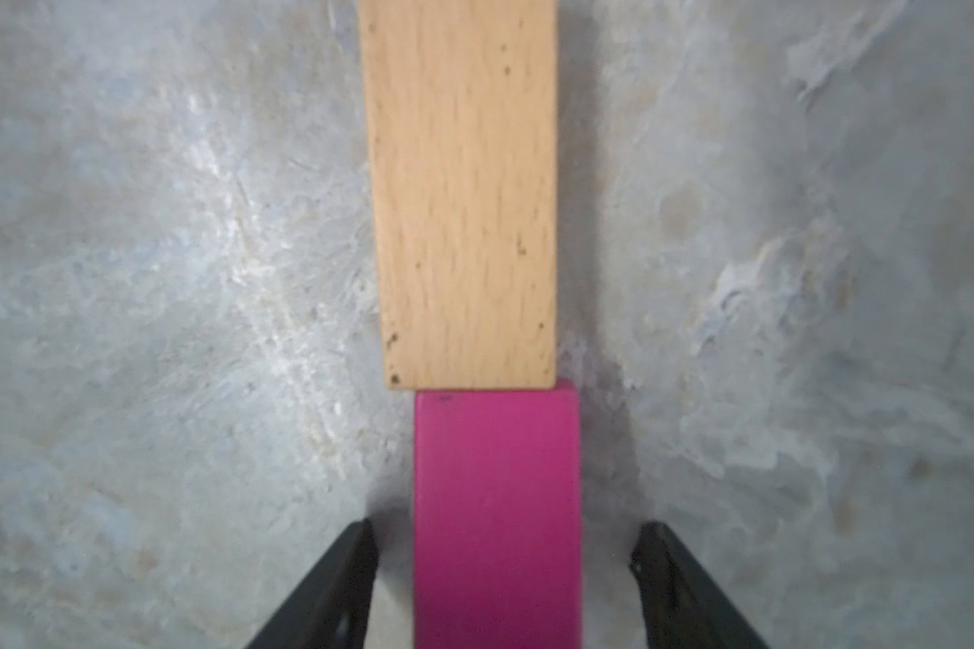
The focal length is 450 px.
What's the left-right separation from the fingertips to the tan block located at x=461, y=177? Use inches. left 0.4 inches
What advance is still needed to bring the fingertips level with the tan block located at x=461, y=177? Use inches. 0.4 inches
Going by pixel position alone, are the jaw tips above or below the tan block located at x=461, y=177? below
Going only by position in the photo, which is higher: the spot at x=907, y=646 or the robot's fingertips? the robot's fingertips
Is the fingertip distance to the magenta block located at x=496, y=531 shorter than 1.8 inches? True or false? true
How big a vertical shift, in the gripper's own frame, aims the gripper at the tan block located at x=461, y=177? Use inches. up 2.8 inches
